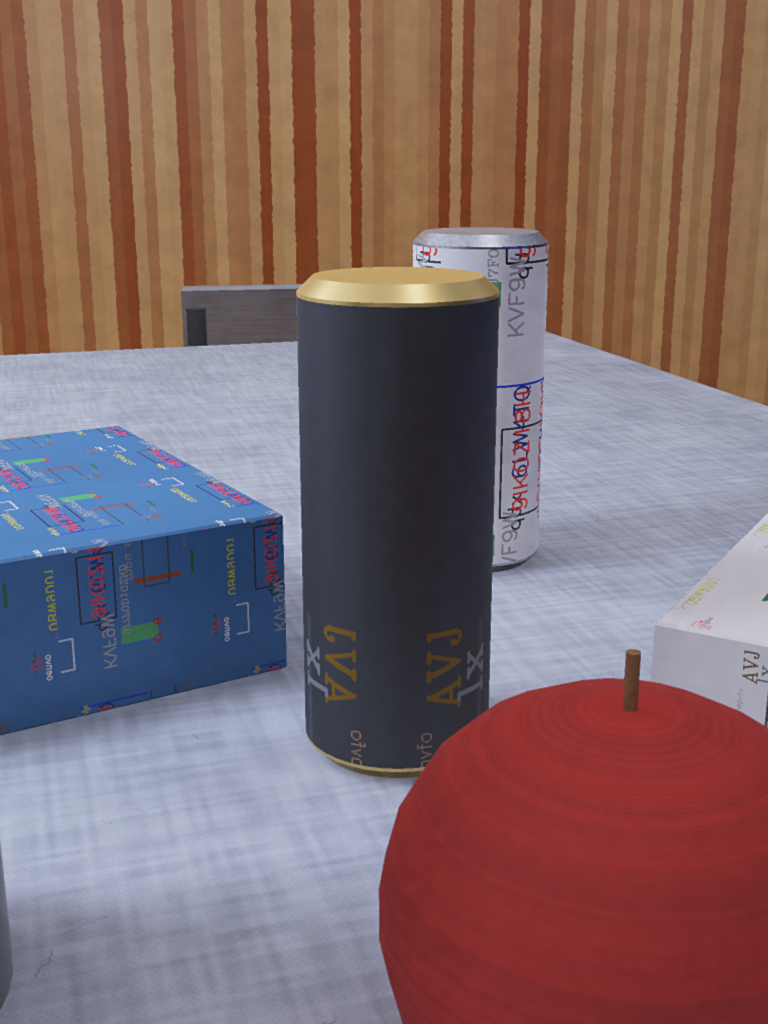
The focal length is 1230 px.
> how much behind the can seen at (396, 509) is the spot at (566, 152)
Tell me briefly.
318.1 cm behind.
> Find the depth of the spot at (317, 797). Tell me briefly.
32.9 cm, roughly.
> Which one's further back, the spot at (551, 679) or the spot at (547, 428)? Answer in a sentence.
The spot at (547, 428) is farther.
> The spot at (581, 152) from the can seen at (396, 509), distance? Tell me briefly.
About 339.3 cm.
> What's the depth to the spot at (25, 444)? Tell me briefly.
Looks like 48.5 cm.
